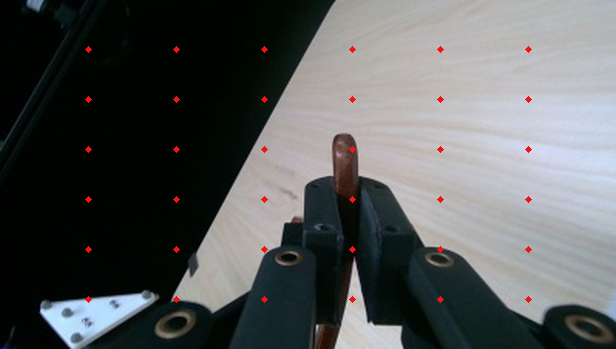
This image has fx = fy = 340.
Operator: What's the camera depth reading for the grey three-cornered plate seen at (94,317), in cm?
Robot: approximately 26.0cm
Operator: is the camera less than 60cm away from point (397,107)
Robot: yes
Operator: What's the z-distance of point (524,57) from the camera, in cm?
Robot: approximately 23.9cm
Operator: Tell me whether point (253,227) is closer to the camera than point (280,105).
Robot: yes
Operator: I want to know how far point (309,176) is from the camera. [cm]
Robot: approximately 39.0cm
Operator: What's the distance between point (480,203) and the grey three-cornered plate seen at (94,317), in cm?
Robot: approximately 29.7cm
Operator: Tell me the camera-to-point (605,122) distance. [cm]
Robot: approximately 18.0cm
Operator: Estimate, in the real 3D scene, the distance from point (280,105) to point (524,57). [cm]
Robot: approximately 38.2cm
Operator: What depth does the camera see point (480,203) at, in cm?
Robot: approximately 21.5cm
